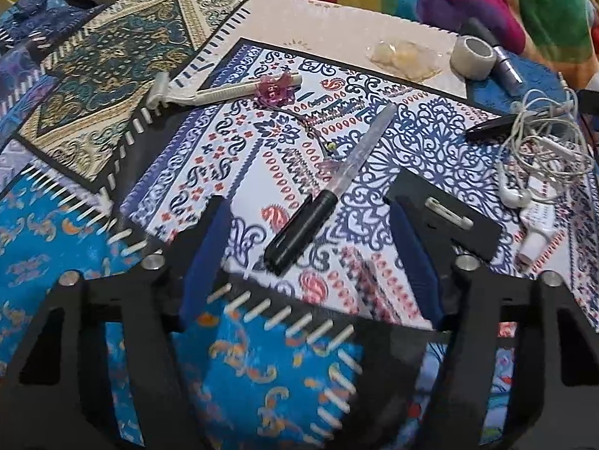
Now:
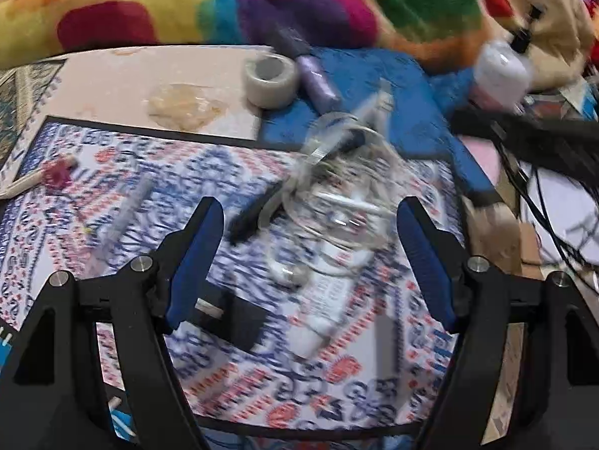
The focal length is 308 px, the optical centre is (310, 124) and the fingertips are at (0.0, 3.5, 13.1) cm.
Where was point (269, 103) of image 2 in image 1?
[476, 74]
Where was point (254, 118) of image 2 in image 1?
[462, 83]
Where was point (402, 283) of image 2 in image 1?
[571, 221]
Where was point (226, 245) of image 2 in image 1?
[464, 174]
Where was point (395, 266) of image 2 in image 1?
[566, 208]
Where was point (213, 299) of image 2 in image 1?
[463, 215]
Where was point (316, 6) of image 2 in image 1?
[483, 12]
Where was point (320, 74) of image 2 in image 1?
[507, 62]
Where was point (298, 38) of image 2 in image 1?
[488, 31]
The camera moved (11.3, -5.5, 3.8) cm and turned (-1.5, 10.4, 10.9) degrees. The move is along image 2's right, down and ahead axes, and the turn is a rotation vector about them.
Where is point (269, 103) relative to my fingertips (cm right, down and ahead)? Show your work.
Match in image 1: (476, 74)
Lens distortion: too large to triangulate
Depth by eye ≈ 21.2 cm
Right of the camera = (x − centre x) × depth ÷ focal length = (269 − 310) × 21.2 ÷ 308 = -2.8 cm
Down from the camera = (y − centre y) × depth ÷ focal length = (103 − 124) × 21.2 ÷ 308 = -1.4 cm
From the fingertips = (right, down, depth) − fingertips = (-2.8, -1.4, 21.2) − (0.0, 3.5, 13.1) = (-2.8, -4.9, 8.1) cm
If I closed now, would that point be between the fingertips? no
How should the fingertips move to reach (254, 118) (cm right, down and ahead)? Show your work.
Match in image 1: (462, 83)
Lens distortion: too large to triangulate
Depth by eye ≈ 21.2 cm
Right of the camera = (x − centre x) × depth ÷ focal length = (254 − 310) × 21.2 ÷ 308 = -3.9 cm
Down from the camera = (y − centre y) × depth ÷ focal length = (118 − 124) × 21.2 ÷ 308 = -0.4 cm
From the fingertips = (right, down, depth) − fingertips = (-3.9, -0.4, 21.2) − (0.0, 3.5, 13.1) = (-3.9, -3.9, 8.1) cm
If I closed now, would that point be between the fingertips? no
